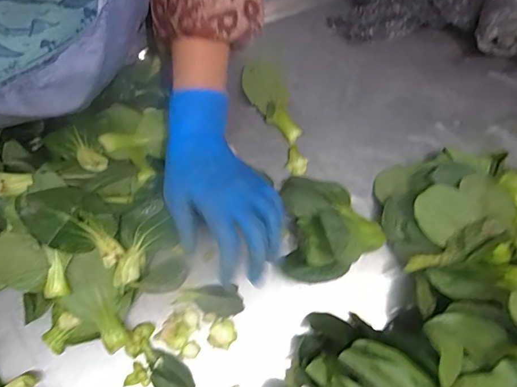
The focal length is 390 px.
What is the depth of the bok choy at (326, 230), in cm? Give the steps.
Endpoints: (310, 178), (310, 284)
Actual span ~ 10.8 cm
Span in pixels = 284 - 178 = 106 px
Depth = focal length * actual span / span in pixels = 390 * 10.8 / 106 = 39.7 cm
